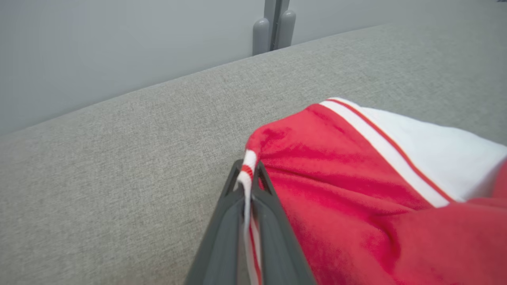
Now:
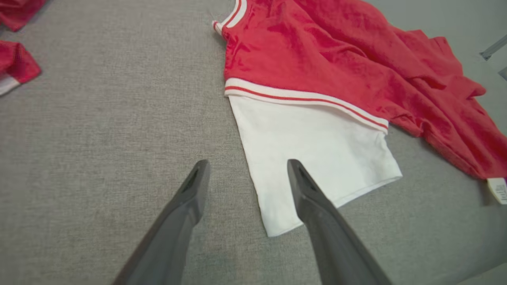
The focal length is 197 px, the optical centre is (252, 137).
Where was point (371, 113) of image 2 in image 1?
out of view
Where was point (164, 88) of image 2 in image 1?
out of view
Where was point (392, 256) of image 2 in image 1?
out of view
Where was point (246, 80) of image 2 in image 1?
out of view
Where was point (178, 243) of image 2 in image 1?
on the gripper
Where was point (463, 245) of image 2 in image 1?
out of view
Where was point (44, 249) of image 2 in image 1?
out of view
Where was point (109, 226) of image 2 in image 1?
out of view
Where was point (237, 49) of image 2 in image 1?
out of view
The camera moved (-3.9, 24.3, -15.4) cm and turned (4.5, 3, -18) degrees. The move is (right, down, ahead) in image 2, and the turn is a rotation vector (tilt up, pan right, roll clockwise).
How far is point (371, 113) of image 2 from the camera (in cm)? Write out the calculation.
Same point in image 1: out of view, so can't triangulate
Depth ≈ 19.2 cm
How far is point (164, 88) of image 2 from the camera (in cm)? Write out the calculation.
Same point in image 1: out of view, so can't triangulate
Depth ≈ 16.9 cm
